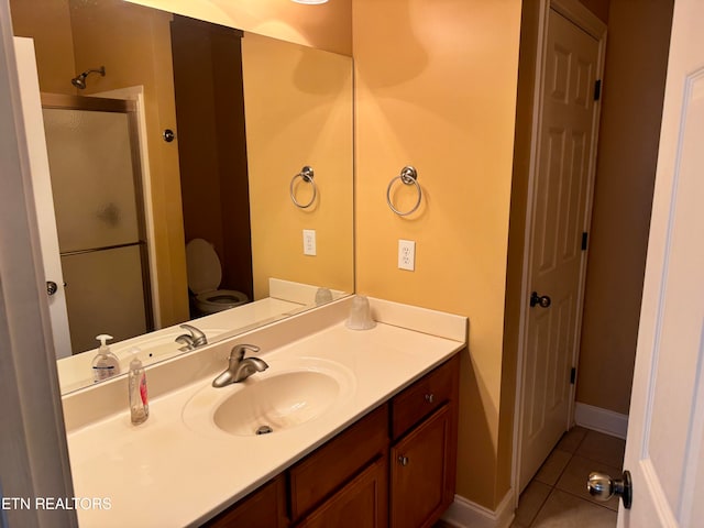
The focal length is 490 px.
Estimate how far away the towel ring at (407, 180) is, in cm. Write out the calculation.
Opposite edges: (405, 165), (405, 217)
Physical size ≈ 20.3 cm
Size in pixels = 217 − 165 = 52 px
Depth = focal length × physical size ÷ size in pixels = 490 × 20.3 ÷ 52 = 191.3 cm
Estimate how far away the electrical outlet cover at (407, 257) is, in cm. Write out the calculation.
Opposite edges: (406, 239), (406, 270)
Physical size ≈ 12.5 cm
Size in pixels = 270 − 239 = 31 px
Depth = focal length × physical size ÷ size in pixels = 490 × 12.5 ÷ 31 = 197.6 cm
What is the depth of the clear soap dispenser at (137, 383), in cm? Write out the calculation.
Opposite edges: (134, 351), (140, 424)
Physical size ≈ 19.3 cm
Size in pixels = √((140 − 134)² + (424 − 351)²) = 73 px
Depth = focal length × physical size ÷ size in pixels = 490 × 19.3 ÷ 73 = 129.5 cm
